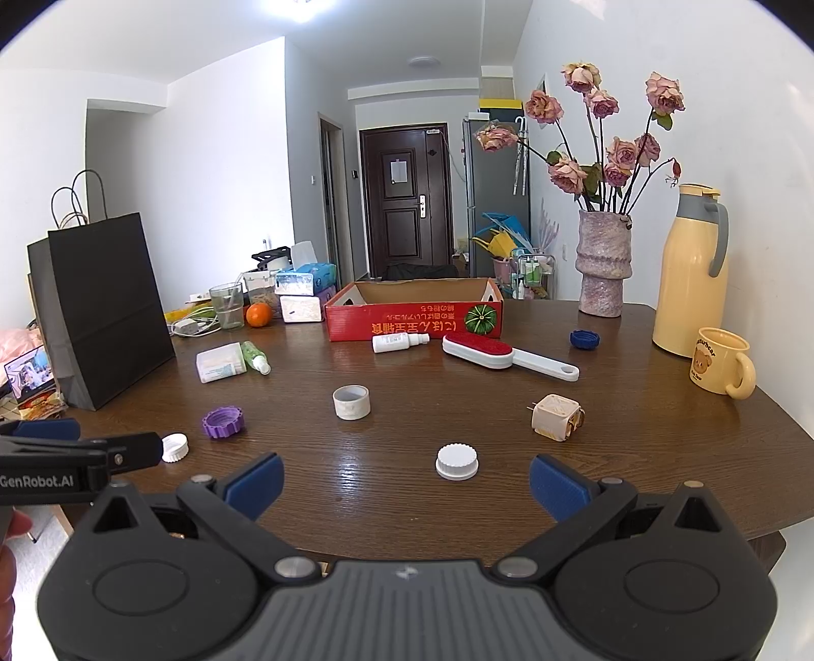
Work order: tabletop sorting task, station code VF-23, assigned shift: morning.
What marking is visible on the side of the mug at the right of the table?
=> The mug bears a small cartoon animal face with lettering above it.
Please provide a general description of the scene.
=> The photo shows a dark wooden table in a white-walled home, with various small items, a black paper bag, a red open box and a vase of pink flowers on it. A dark door is visible in the background, and a black gripper with blue pads occupies the foreground.
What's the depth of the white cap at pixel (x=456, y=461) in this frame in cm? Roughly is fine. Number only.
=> 34
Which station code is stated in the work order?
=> The station code stated in the work order is VF-23.
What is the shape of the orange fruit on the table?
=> The orange fruit is round, like a ball.
